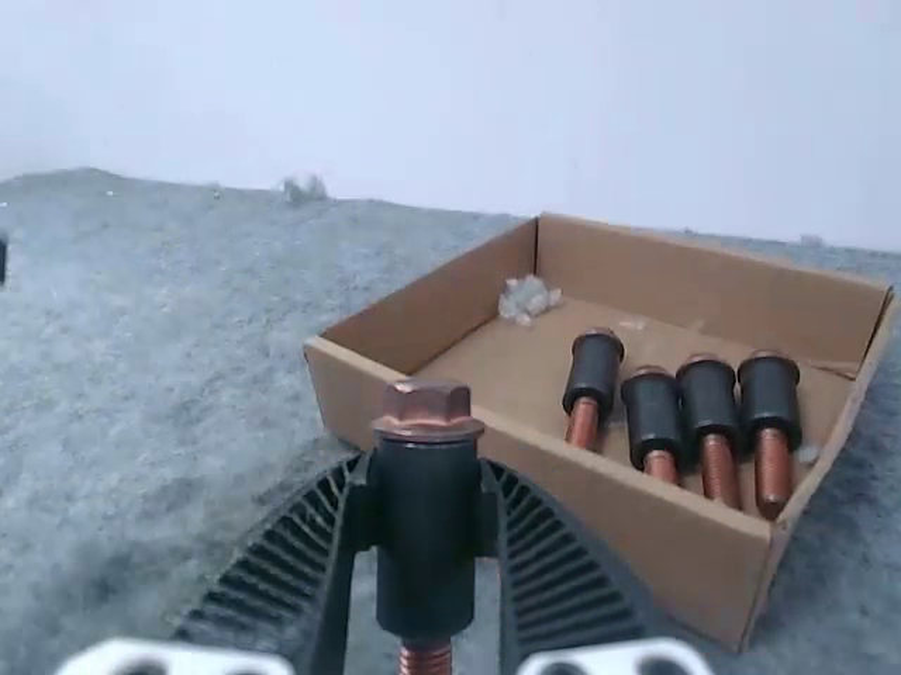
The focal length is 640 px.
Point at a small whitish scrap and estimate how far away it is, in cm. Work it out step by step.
Location: (528, 296)
Endpoints: (518, 324), (538, 277)
Size in the image = √((538 − 518)² + (324 − 277)²) = 51 px
Physical size ≈ 2.4 cm
Distance = focal length × physical size / size in the image = 640 × 2.4 / 51 = 30.1 cm
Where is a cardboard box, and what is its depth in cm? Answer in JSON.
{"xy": [424, 317], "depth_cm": 25.7}
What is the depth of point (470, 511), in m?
0.12
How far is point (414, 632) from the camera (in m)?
0.12
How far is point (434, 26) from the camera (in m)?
0.39
